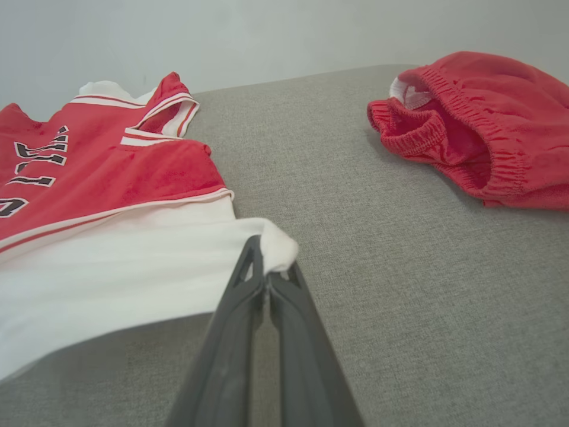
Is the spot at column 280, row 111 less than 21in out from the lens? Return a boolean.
true
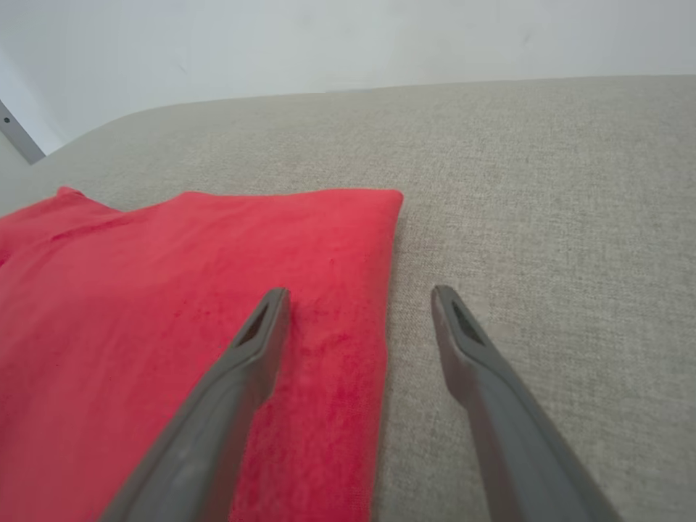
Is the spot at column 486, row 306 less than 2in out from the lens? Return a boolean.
false
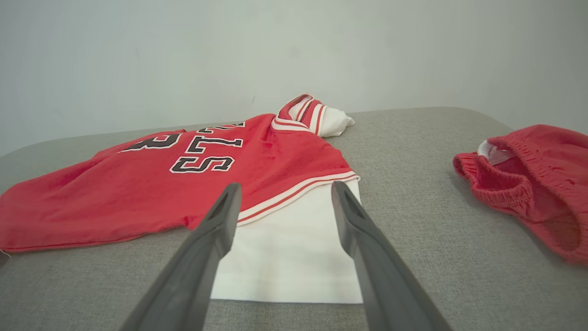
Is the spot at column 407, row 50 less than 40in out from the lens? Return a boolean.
true
